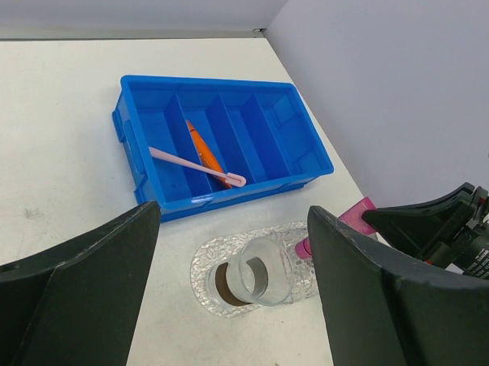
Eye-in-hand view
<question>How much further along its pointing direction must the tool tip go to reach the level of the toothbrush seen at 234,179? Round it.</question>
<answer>20 centimeters</answer>
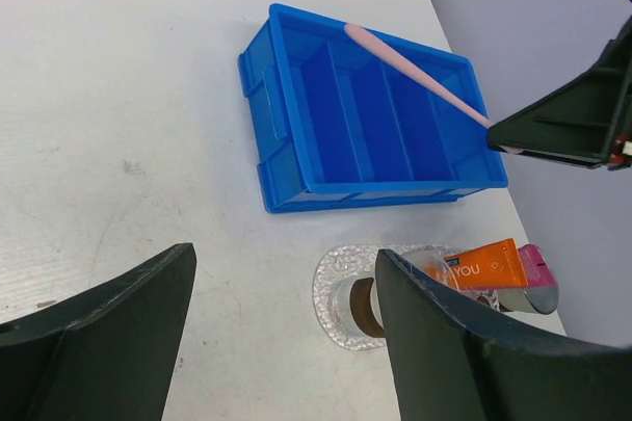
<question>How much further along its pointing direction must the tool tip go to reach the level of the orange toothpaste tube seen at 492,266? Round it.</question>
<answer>13 centimeters</answer>
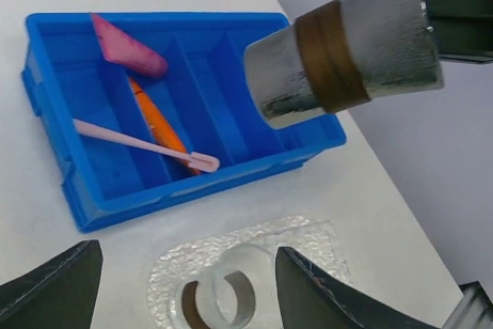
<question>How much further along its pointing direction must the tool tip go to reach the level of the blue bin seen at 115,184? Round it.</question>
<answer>22 centimeters</answer>
